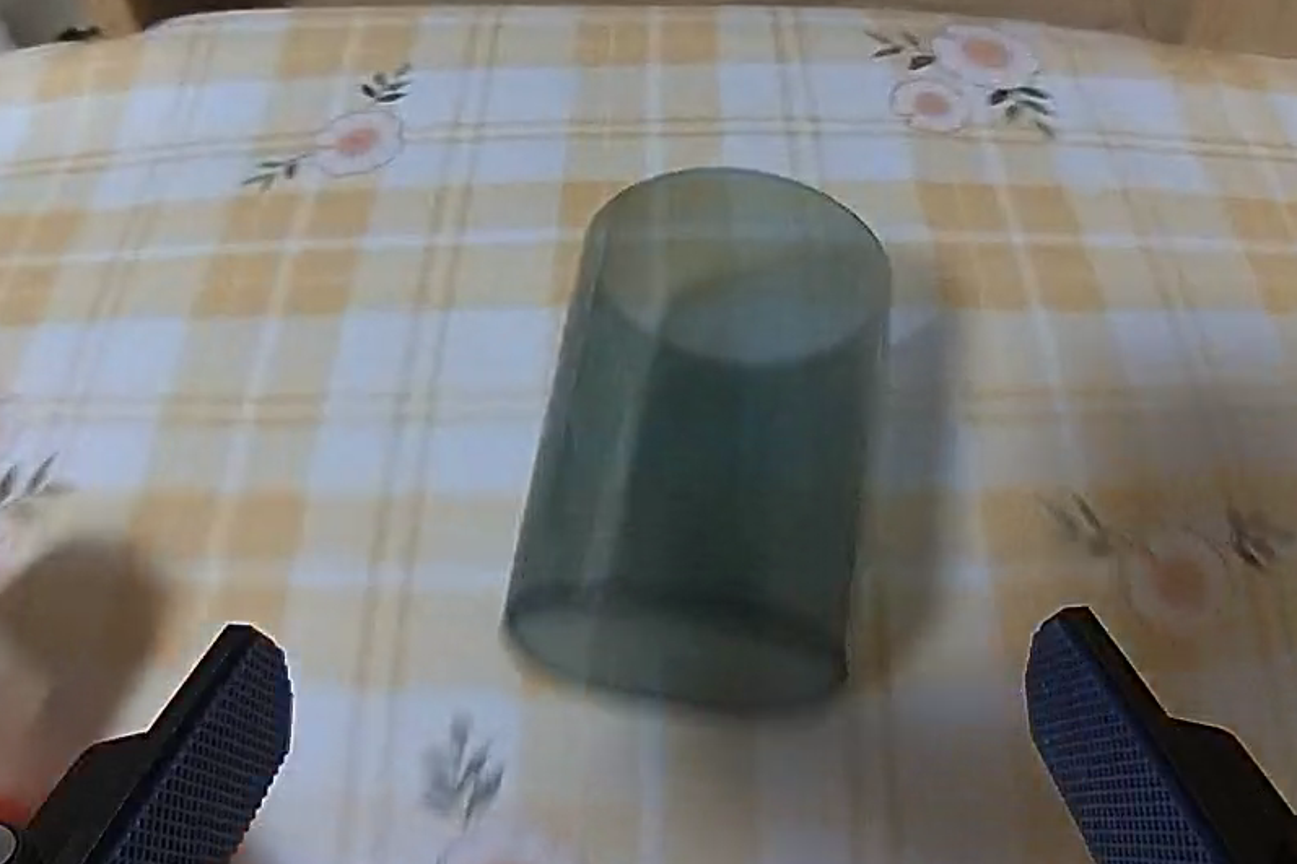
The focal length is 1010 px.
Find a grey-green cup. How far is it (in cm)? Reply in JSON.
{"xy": [697, 485], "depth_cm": 16.7}
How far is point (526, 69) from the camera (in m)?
0.324
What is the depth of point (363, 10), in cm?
34.3
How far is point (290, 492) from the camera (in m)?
0.235
